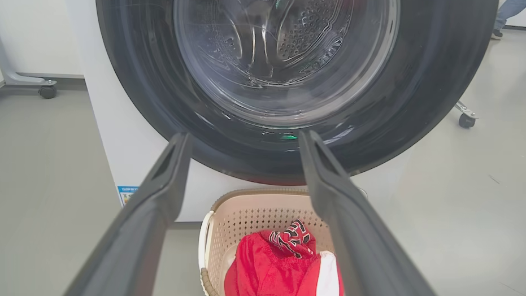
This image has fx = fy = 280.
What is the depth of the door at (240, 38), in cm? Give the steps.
Physical size ≈ 48.8 cm
Endpoints: (103, 38), (489, 38)
Size in the image = 489 - 103 = 386 px
Depth = focal length · physical size / size in the image = 280 · 48.8 / 386 = 35.4 cm
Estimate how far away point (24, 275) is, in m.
0.501
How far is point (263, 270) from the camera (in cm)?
43.3
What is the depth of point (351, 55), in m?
0.446
